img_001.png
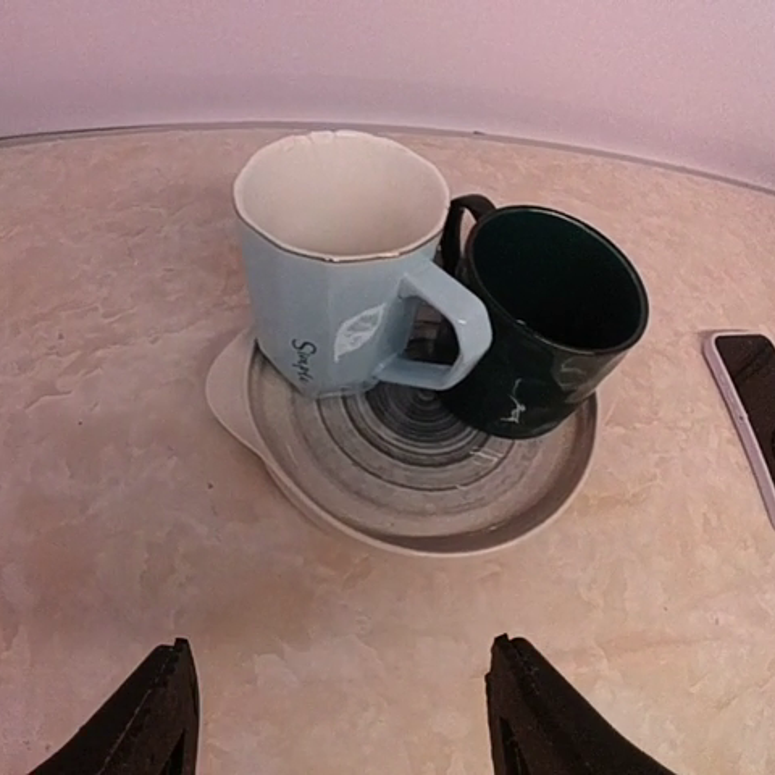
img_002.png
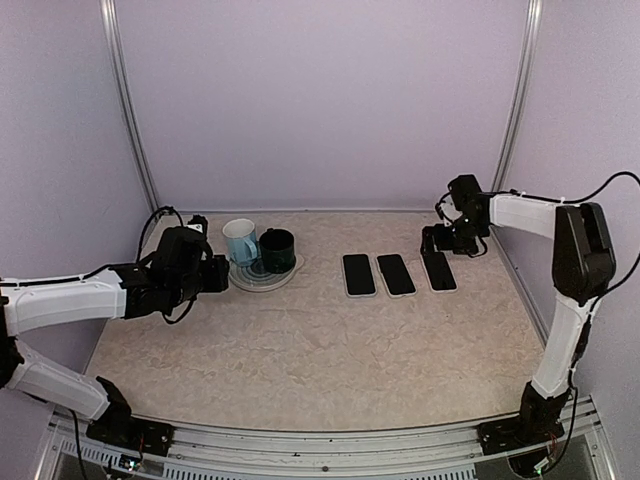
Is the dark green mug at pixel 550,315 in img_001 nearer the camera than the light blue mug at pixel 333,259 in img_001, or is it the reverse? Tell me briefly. The light blue mug is in front.
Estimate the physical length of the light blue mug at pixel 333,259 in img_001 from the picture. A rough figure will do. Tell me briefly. close to 11 centimeters
